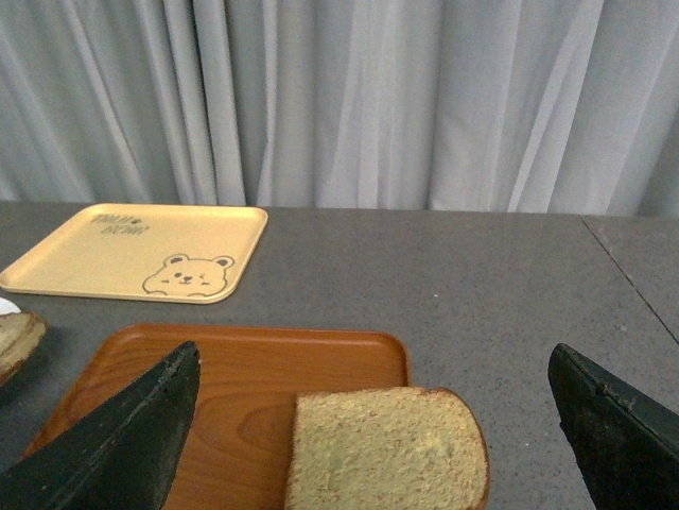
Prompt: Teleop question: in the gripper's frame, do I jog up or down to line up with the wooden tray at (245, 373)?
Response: down

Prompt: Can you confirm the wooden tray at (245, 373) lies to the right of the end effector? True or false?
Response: false

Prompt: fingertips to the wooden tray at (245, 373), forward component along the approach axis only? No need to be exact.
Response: 9 in

